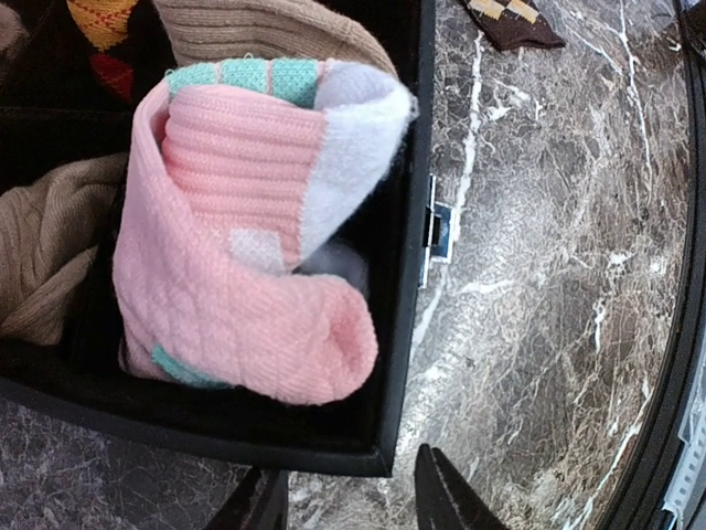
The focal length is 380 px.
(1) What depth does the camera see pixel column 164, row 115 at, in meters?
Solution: 0.079
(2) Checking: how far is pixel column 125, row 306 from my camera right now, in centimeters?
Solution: 8.5
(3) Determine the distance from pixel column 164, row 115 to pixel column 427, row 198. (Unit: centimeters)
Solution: 7.0
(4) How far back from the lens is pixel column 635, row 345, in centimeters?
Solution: 19.6
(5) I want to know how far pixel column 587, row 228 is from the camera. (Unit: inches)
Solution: 7.9
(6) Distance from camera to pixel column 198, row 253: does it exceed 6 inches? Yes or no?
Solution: No
